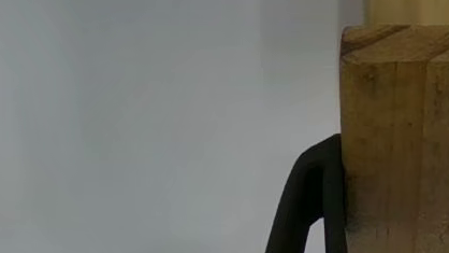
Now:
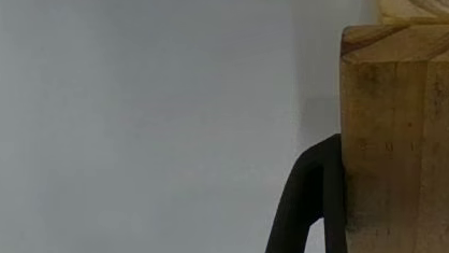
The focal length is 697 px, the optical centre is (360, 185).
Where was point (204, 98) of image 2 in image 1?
[206, 40]
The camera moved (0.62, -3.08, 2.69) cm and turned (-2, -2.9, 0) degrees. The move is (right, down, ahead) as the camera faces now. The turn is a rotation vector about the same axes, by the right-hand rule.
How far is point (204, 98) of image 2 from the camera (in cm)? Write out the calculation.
In image 1: (206, 40)
Lens distortion: small
Without the rotation = (206, 40) rotated by (2, 2.9, 0) degrees = (242, 16)
Parallax in y = 16 - 98 = -82 px
Pixels from centre = 16 - 185 = -169 px
Depth = (focal length * move down - pixels from centre * move ahead) / parallax = (697 * (-3.08) - (-169) * 2.69) / (-82) = (-2146.76 - (-454.61)) / (-82) = -1692.15 / (-82) = 20.6 cm
